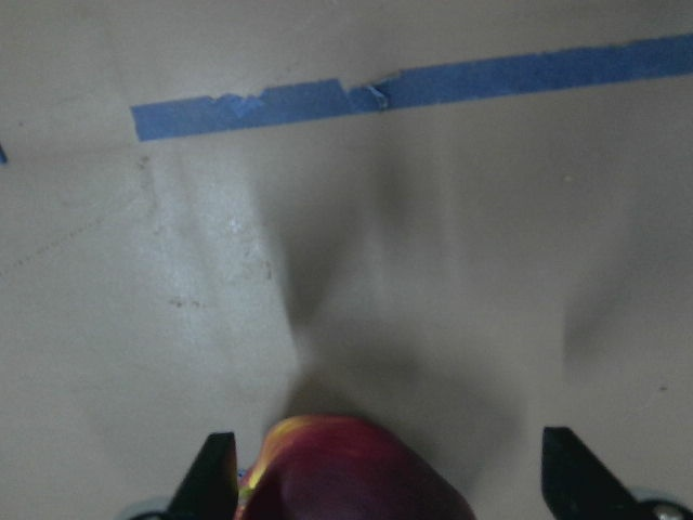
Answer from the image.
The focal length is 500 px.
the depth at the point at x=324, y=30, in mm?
129 mm or so.

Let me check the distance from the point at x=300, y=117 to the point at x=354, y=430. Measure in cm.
I'd say 10.9 cm.

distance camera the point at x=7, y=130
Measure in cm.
Somewhere near 14.5 cm.

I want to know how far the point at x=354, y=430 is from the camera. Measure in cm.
About 18.0 cm from the camera.

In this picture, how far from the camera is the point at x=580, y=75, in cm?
About 13.0 cm from the camera.

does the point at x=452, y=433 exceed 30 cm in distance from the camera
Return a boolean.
false

